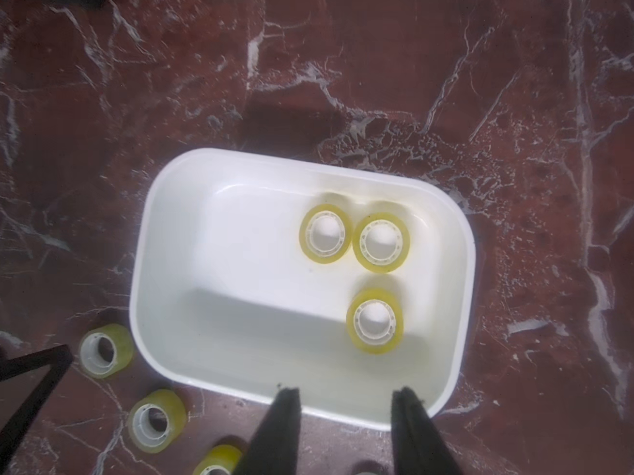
Q: Against the white storage tub at (237, 309), is the yellow roll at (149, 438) down or up in the picture?
A: down
Q: Quick check: if the gripper pushes 2 inches straight ahead, do the fingertips stop short of the yellow roll? True or false?
A: true
Q: Determine whether the gripper lies to the right or left of the yellow roll in image coordinates.
A: right
Q: right or left: which way should the white storage tub at (237, 309) be moved, in this photo, to come into line with the gripper?
A: right
